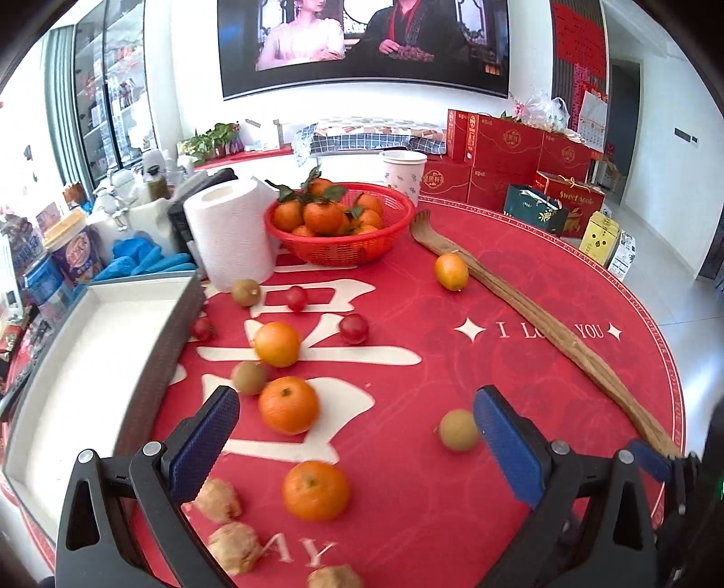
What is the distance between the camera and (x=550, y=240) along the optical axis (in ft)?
1.139

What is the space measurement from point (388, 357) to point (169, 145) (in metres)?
2.143

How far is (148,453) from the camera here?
0.058m

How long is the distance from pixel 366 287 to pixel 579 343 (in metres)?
0.218

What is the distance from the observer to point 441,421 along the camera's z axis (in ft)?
0.500

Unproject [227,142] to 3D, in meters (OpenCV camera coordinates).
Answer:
(-0.853, -1.115, 1.474)

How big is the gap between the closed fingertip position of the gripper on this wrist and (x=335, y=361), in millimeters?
79

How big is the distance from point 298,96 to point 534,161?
4.763 feet

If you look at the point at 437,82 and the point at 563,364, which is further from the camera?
the point at 437,82

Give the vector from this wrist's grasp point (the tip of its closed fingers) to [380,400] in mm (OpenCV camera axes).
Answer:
(18, 27, 52)

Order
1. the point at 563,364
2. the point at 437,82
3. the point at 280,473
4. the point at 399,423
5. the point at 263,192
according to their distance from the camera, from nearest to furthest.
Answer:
1. the point at 280,473
2. the point at 399,423
3. the point at 563,364
4. the point at 263,192
5. the point at 437,82

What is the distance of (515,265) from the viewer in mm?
296

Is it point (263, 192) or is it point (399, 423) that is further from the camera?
point (263, 192)

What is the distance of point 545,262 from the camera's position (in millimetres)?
303

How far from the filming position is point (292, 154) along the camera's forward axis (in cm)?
141.6

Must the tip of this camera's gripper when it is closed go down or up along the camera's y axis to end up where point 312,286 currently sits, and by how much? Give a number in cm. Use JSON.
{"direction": "up", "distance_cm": 5.8}

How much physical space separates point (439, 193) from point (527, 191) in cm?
45.8

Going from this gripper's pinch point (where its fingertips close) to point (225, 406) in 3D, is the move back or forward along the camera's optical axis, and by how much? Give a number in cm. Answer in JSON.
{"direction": "back", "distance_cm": 3.4}

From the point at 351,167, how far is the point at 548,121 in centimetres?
118.4

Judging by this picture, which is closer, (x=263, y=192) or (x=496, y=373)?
(x=496, y=373)

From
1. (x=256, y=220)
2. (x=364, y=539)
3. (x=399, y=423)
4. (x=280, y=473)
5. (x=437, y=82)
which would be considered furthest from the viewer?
(x=437, y=82)

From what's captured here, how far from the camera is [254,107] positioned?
4.582ft

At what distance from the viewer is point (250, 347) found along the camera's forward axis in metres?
0.220

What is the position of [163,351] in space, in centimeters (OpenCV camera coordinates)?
(-15.2, 3.3, 18.0)

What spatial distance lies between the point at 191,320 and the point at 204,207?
10.3cm

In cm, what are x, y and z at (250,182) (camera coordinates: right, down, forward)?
(-10.5, -12.7, 24.4)

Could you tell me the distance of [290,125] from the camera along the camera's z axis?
58.23 inches
